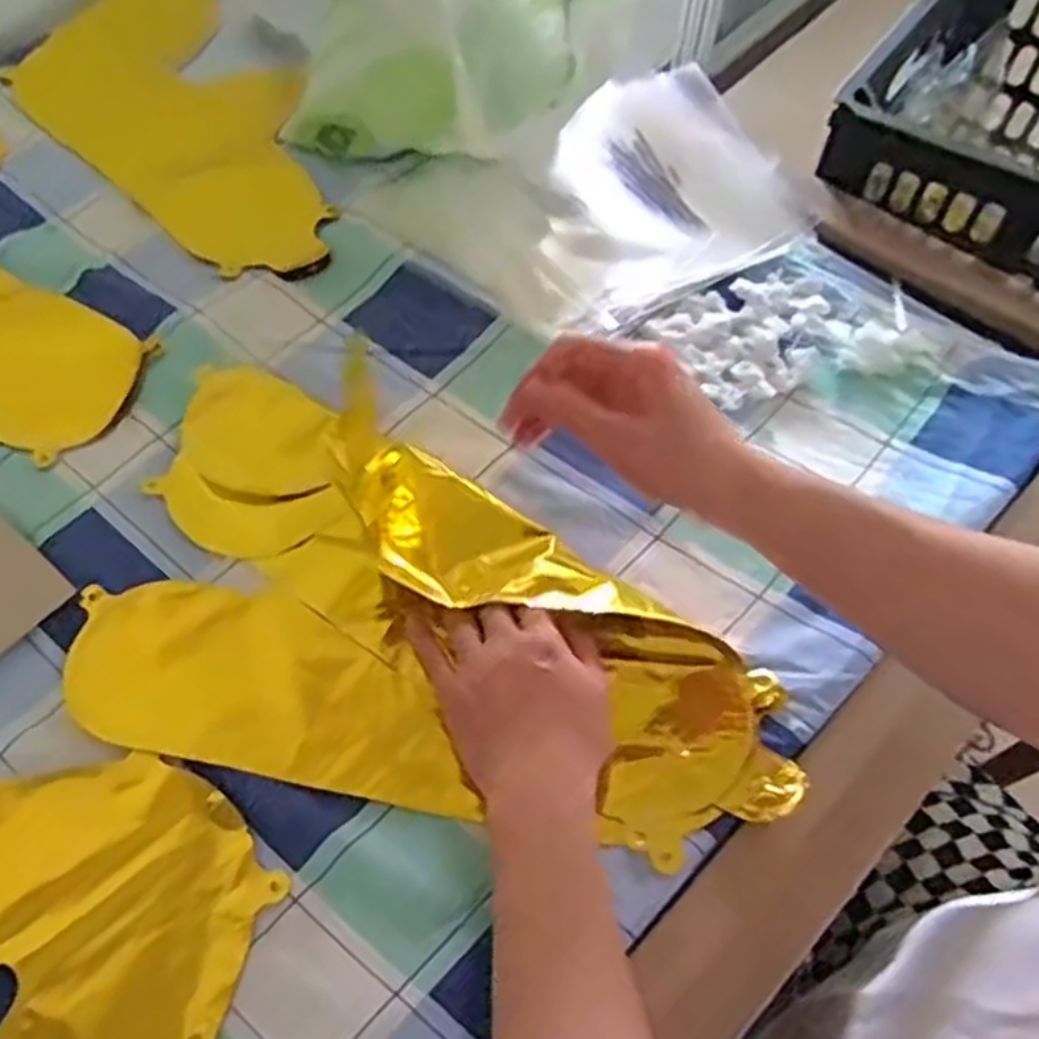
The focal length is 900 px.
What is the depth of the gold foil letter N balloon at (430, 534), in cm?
51.7
